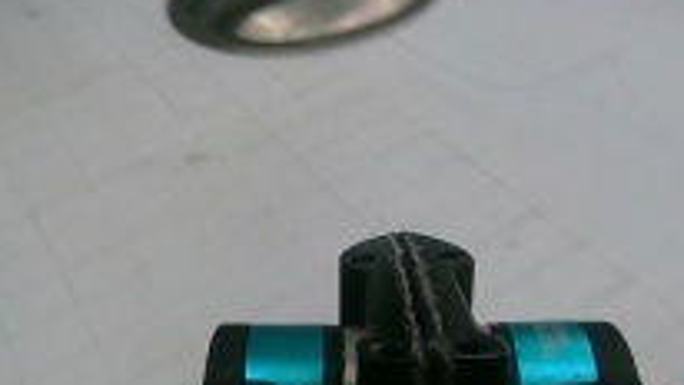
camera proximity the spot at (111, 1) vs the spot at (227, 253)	The spot at (227, 253)
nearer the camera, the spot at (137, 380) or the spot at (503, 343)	The spot at (503, 343)
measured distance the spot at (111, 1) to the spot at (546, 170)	266 millimetres
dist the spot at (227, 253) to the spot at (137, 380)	54 millimetres
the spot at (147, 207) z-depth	265 millimetres
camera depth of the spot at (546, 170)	257 millimetres
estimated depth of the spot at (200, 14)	374 millimetres
